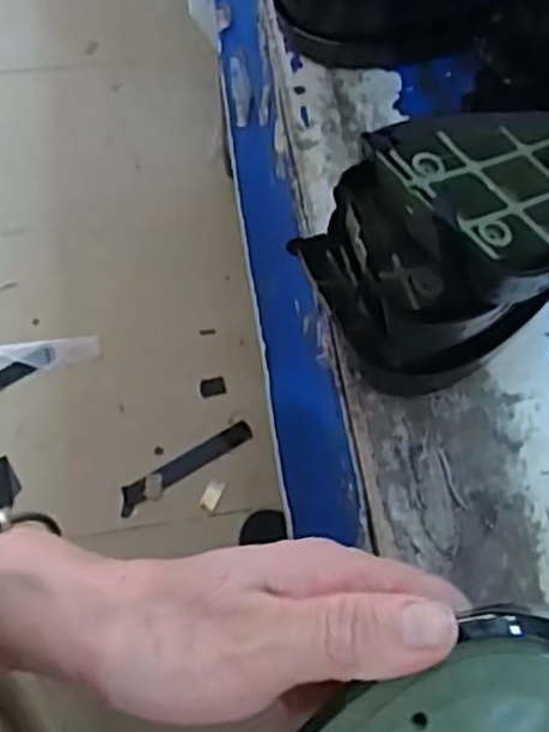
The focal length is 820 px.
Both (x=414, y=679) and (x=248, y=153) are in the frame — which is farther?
(x=248, y=153)

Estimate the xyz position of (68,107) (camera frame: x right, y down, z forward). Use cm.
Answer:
(-33.2, -42.0, 133.4)

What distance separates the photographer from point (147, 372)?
3.683ft

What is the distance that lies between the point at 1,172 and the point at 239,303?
0.45 m

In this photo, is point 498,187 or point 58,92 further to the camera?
point 58,92

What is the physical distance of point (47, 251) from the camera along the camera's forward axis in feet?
4.02

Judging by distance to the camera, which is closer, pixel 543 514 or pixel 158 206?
pixel 543 514

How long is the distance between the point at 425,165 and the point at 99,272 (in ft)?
3.08

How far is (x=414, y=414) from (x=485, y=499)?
4.8 cm

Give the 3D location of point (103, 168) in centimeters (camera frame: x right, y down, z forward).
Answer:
(-26.5, -30.9, 128.3)

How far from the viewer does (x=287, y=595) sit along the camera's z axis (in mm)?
228

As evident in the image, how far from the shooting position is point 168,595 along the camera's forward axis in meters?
0.23

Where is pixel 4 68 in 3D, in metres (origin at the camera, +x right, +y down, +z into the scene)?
(-0.443, -0.489, 1.358)

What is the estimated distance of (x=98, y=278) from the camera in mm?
1194

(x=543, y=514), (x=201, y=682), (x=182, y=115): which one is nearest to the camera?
(x=201, y=682)

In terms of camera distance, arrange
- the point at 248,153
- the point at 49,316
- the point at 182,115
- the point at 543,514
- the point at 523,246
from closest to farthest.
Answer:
the point at 523,246 < the point at 543,514 < the point at 248,153 < the point at 49,316 < the point at 182,115

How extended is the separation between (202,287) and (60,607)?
94.8cm

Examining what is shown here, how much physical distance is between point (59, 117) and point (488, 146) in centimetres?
113.0

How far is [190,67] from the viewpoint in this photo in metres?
1.34

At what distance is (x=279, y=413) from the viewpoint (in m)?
0.47

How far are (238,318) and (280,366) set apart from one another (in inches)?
26.50

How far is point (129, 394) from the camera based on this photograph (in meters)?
1.11

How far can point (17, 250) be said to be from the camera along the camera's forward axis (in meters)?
1.22
